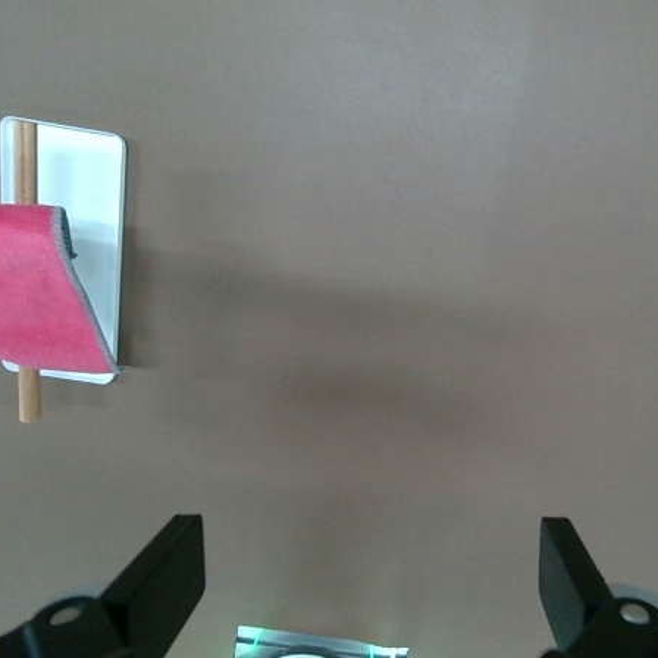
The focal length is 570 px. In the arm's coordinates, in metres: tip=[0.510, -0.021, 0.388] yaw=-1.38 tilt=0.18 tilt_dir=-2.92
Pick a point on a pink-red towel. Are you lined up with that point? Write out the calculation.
Pink-red towel: at (13, 304)
Going straight down, the gripper lands at: (396, 266)
Error right in the image ≈ -0.284 m
Error up in the image ≈ 0.003 m
Image right, in the arm's axes = (cos(yaw), sin(yaw)) = (cos(-1.38), sin(-1.38)) = (0.190, -0.982)
Image up, in the arm's axes = (-sin(yaw), cos(yaw)) = (0.982, 0.190)
Move = error right × image right + error up × image up = -0.284 × (0.190, -0.982) + 0.003 × (0.982, 0.190) = (-0.051, 0.279) m
Goal = tip + move = (0.510, -0.021) + (-0.051, 0.279) = (0.459, 0.258) m
Distance to move = √((-0.051)² + 0.279²) = 0.284 m
Lined up (within 0.02 m)? 0.284 ≥ 0.02, so no
